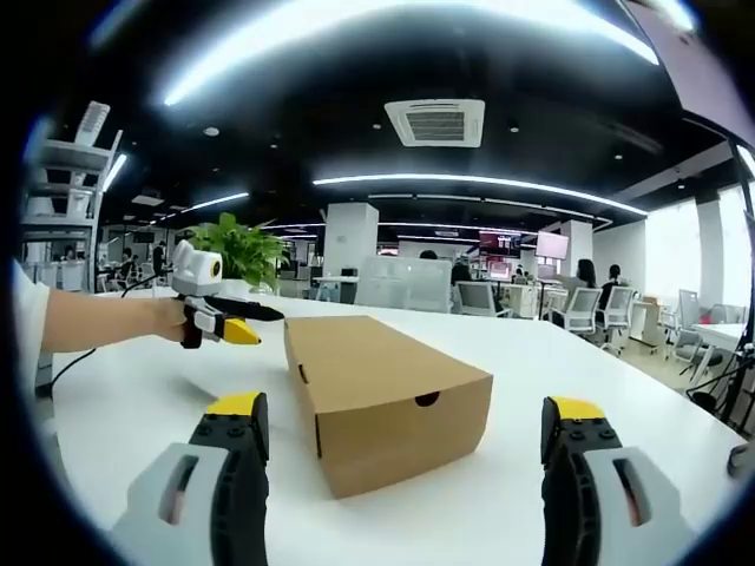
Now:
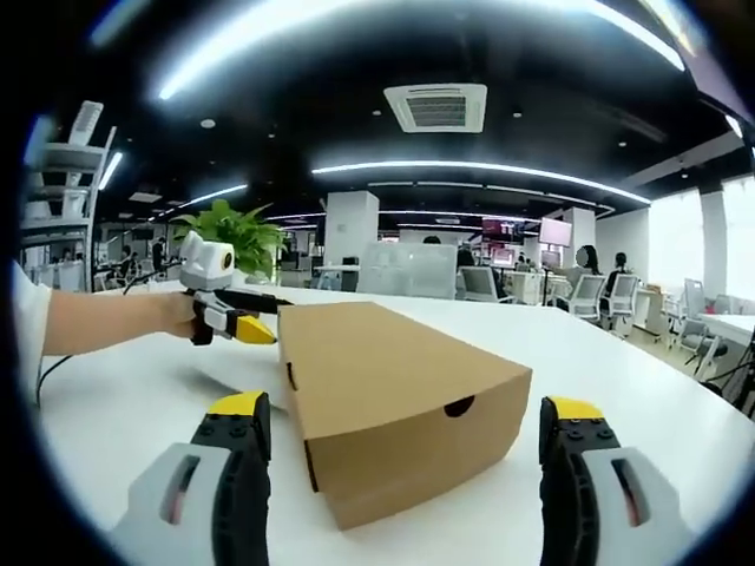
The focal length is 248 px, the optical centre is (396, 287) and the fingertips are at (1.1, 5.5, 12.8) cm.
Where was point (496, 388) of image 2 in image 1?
[457, 388]
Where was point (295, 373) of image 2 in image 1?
[305, 371]
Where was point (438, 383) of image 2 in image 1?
[416, 384]
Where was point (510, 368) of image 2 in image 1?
[475, 374]
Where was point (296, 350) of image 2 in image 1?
[305, 355]
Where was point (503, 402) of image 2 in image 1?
[469, 401]
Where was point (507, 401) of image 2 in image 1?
[473, 400]
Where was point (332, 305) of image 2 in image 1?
[332, 318]
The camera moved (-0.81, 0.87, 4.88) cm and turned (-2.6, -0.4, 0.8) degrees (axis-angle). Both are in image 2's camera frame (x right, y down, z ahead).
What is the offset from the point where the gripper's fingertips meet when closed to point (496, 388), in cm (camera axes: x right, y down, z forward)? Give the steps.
Same point in image 1: (457, 388)
Lens distortion: too large to triangulate
Depth by eye ≈ 13.4 cm
Right of the camera ≈ 6.0 cm
Down from the camera ≈ 6.2 cm
Offset = (right, down, depth) − fingertips = (6.0, 6.2, 13.4) − (1.1, 5.5, 12.8) = (4.9, 0.7, 0.6) cm
Would the fingertips close on that exact spot? maybe
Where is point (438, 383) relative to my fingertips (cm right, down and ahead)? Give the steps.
Same point in image 1: (416, 384)
Lens distortion: too large to triangulate
Depth by eye ≈ 14.0 cm
Right of the camera ≈ 2.5 cm
Down from the camera ≈ 5.8 cm
Offset = (right, down, depth) − fingertips = (2.5, 5.8, 14.0) − (1.1, 5.5, 12.8) = (1.4, 0.3, 1.2) cm
Would the fingertips close on that exact spot? maybe
